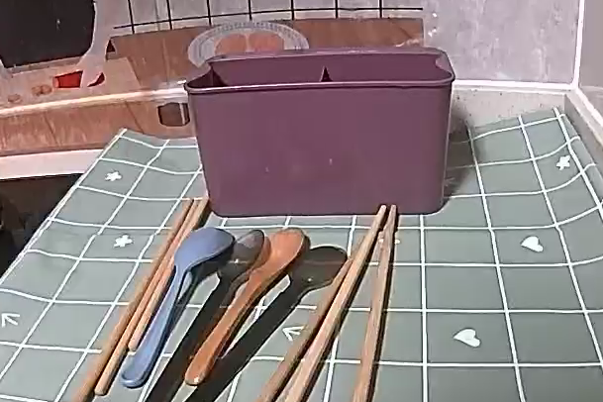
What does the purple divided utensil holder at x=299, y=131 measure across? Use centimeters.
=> 18.0 centimeters
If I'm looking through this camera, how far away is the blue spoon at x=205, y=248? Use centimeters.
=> 40.4 centimeters
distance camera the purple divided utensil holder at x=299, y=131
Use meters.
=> 0.418 meters
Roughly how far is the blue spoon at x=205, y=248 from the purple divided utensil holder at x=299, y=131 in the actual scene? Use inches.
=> 4.1 inches
